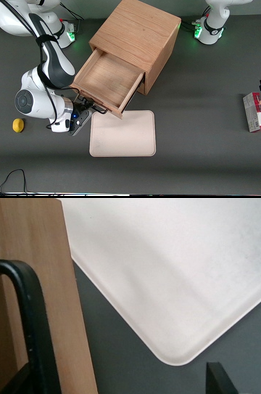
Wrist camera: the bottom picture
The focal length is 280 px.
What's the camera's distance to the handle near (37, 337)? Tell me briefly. 12.6 cm or so.
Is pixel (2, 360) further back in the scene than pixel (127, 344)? No.
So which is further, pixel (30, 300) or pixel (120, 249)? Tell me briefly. Pixel (120, 249).
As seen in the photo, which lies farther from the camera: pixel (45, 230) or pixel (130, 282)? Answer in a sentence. My answer is pixel (130, 282).
